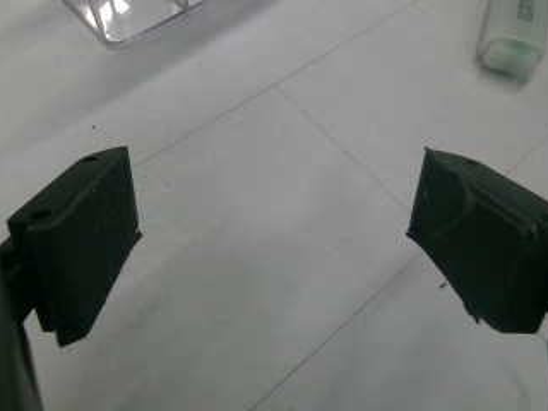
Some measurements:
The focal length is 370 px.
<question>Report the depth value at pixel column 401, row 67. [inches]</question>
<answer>6.9</answer>
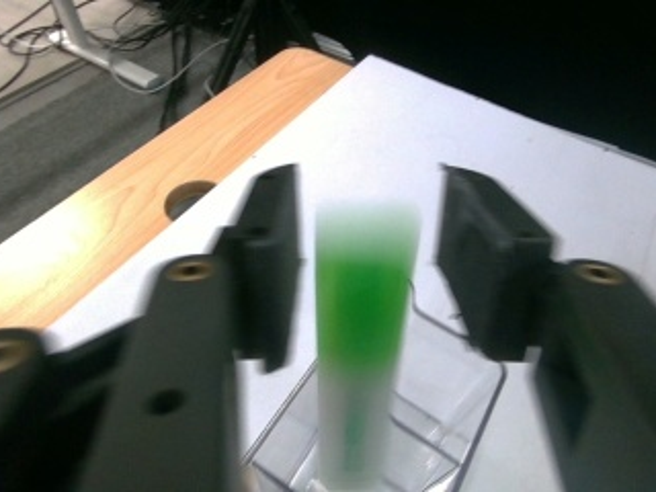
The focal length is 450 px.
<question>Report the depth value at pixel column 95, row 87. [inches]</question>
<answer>68.2</answer>
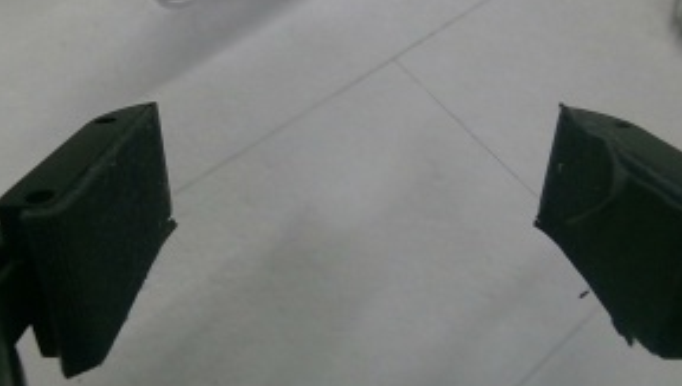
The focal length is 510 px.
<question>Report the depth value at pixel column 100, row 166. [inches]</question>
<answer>3.1</answer>
